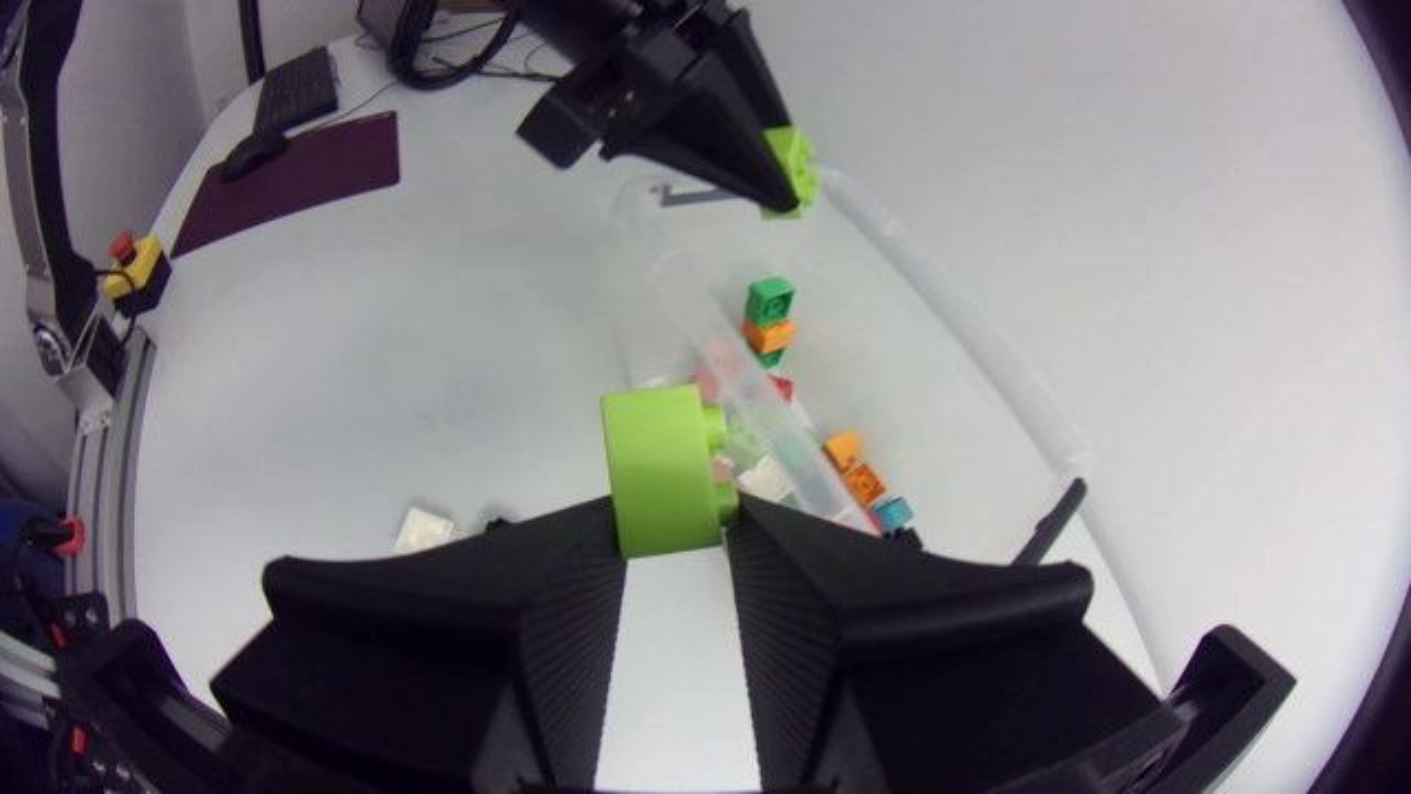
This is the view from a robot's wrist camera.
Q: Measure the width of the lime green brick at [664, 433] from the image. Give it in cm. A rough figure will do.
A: 2 centimeters.
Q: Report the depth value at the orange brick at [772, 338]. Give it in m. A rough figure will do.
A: 0.40 meters.
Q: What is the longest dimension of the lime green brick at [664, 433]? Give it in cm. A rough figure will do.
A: 3 centimeters.
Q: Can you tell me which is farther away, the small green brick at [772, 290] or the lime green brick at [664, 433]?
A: The small green brick.
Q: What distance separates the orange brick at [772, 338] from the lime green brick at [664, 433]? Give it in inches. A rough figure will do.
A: 12 inches.
